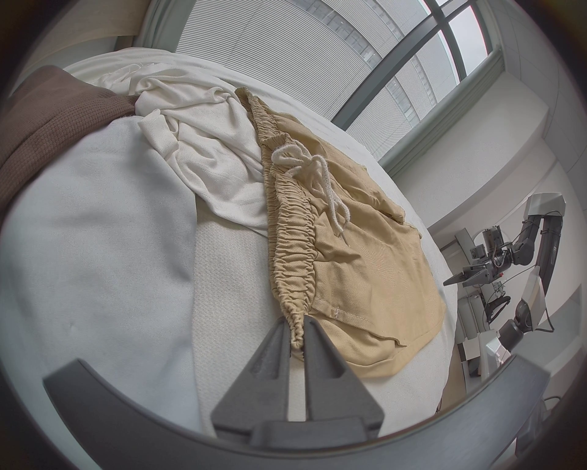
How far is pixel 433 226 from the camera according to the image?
4.905 feet

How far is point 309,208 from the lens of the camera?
0.122 m

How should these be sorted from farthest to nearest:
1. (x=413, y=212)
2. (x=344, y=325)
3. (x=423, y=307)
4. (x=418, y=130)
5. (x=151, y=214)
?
(x=418, y=130), (x=413, y=212), (x=423, y=307), (x=344, y=325), (x=151, y=214)

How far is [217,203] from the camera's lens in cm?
10.6

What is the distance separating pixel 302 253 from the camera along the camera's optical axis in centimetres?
10.2

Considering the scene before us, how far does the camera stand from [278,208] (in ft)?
0.382

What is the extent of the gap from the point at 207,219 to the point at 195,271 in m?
0.037

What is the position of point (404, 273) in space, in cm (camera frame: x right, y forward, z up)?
(18.4, 22.5, -6.3)

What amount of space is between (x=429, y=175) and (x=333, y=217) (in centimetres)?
212.2

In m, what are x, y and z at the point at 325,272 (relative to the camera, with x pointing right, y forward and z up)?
(0.022, 0.105, -0.025)

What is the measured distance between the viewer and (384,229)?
23.4 cm

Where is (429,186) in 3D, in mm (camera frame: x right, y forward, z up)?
(1584, 1429, 561)

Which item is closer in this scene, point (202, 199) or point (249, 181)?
point (202, 199)

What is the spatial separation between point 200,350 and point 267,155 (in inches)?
6.18

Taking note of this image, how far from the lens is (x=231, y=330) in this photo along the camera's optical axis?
0.247ft

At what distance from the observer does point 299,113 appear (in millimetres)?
487

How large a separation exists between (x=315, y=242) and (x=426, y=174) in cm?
216.6

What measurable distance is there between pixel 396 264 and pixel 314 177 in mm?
190

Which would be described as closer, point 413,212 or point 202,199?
point 202,199

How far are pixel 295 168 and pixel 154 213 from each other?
0.113 meters

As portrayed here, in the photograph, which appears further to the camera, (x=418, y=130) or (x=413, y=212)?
(x=418, y=130)

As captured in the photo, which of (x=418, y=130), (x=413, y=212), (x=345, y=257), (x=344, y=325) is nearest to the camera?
(x=344, y=325)

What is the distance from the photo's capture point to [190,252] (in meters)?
0.082
